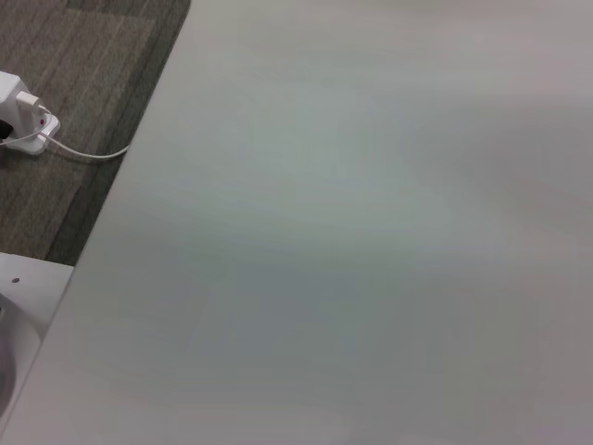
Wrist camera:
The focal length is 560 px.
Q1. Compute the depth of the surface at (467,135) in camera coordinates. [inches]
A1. 10 inches

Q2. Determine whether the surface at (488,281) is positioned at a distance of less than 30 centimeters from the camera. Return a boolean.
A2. true

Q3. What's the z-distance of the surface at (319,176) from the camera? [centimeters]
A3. 25 centimeters

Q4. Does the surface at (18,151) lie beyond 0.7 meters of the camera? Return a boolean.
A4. true

